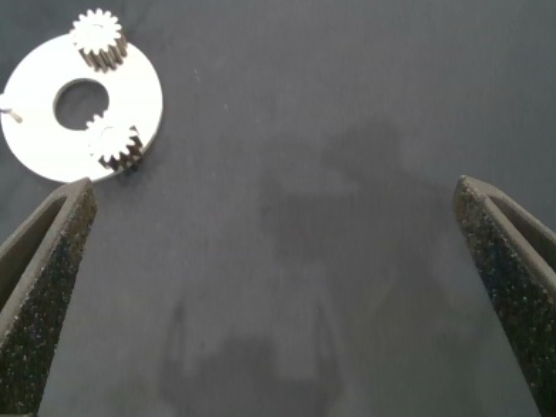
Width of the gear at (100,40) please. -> 0.038 meters
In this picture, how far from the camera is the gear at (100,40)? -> 0.374 meters
